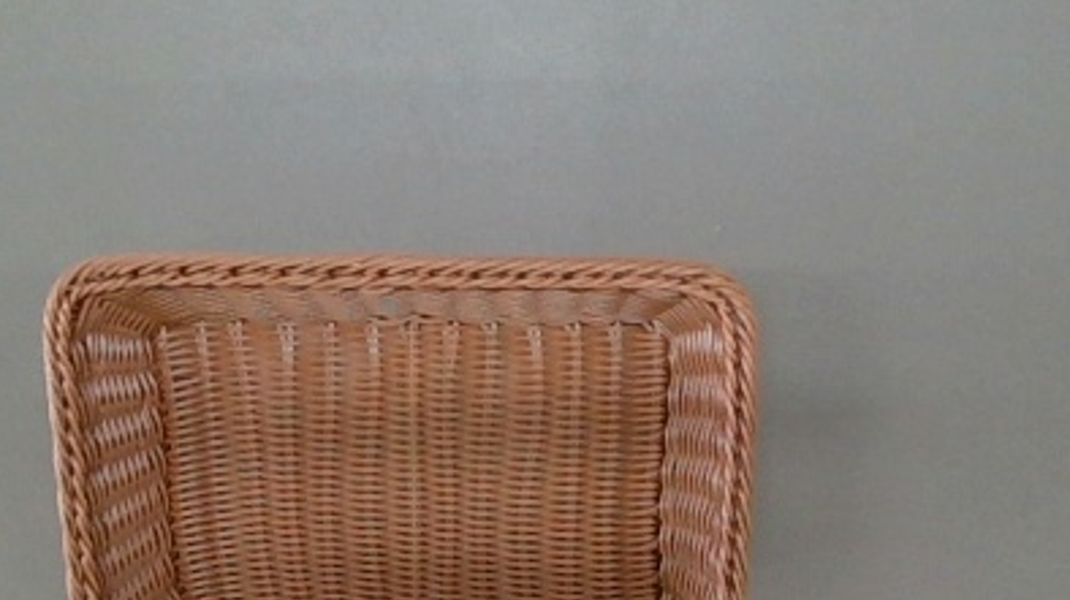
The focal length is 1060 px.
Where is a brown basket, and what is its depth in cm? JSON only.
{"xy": [373, 490], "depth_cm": 57.7}
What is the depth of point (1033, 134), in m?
0.527
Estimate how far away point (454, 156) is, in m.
0.536
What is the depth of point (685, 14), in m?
0.517
